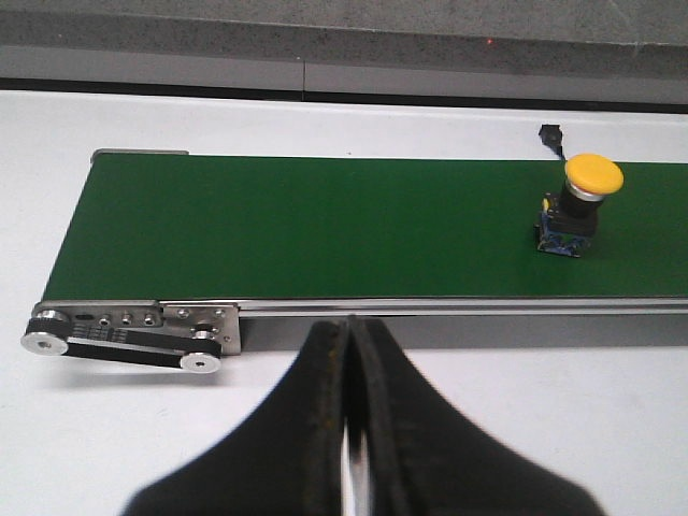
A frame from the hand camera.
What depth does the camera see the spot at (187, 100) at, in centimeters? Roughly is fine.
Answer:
61 centimeters
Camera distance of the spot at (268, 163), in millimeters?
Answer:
449 millimeters
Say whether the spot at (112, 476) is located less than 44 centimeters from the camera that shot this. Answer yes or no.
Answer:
yes
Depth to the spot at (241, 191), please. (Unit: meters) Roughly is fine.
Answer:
0.43 meters
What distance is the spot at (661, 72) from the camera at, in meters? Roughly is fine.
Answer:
0.63 meters
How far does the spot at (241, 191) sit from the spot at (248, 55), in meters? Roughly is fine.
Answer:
0.23 meters
